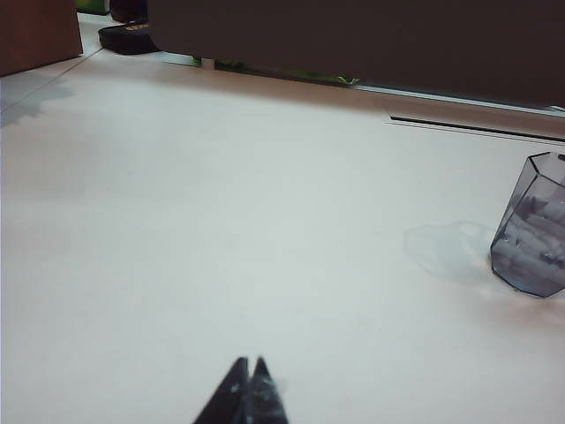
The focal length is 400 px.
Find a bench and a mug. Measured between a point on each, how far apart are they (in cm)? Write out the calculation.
Bench: at (221, 230), depth: about 36.6 cm
Mug: at (533, 228), depth: about 32.1 cm
Gap across the image: about 25.7 cm
Depth gap = 36.6 - 32.1 = 4.5 cm
Straight-line distance = sqrt(gap across the image^2 + depth gap^2) = sqrt(25.7^2 + 4.5^2) = 26.1 cm
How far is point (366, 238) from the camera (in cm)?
38.3
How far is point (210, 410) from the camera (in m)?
0.079
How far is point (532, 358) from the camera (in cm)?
29.1
